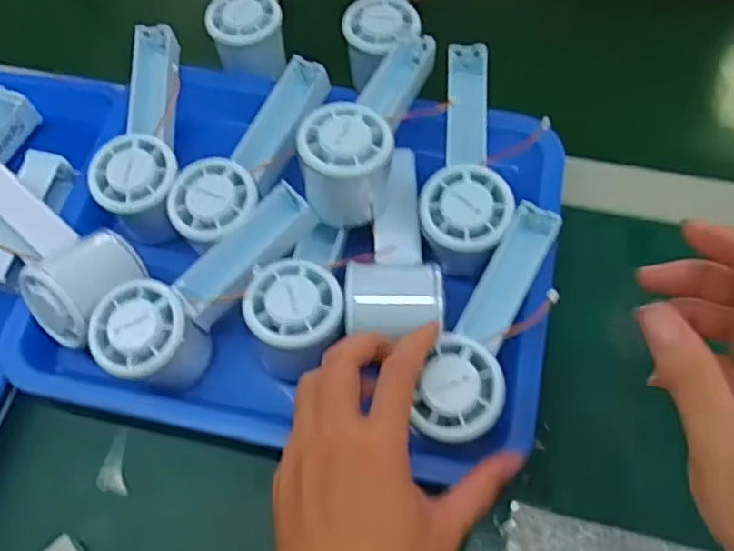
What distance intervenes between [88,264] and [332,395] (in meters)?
0.182

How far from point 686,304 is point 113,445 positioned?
0.339 meters

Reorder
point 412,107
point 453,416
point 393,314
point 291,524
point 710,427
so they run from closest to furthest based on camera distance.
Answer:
1. point 710,427
2. point 291,524
3. point 453,416
4. point 393,314
5. point 412,107

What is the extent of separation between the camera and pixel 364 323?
39.5 centimetres

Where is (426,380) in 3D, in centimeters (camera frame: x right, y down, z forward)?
(3.2, 5.7, 36.5)

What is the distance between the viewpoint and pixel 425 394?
0.364m

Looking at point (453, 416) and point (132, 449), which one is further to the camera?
point (132, 449)

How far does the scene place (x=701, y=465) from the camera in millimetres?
252

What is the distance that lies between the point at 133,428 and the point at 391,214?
0.215 metres

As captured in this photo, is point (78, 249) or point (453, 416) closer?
point (453, 416)

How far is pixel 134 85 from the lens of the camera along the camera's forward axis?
49.0 cm

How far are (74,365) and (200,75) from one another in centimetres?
25.7

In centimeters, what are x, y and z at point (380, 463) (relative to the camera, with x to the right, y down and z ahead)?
(0.6, 8.9, 32.2)

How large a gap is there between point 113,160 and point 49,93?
0.442 ft

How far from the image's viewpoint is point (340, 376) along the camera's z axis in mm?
349

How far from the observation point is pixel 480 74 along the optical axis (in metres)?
0.461

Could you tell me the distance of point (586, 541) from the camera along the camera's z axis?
1.241ft

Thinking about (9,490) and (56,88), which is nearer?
(9,490)

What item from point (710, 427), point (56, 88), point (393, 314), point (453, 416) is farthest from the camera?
point (56, 88)

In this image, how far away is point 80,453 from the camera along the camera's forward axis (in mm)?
421

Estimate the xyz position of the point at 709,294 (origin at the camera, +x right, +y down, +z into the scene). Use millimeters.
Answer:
(150, 8, 297)

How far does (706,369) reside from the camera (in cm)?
25.3

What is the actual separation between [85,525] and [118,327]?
12.2 centimetres
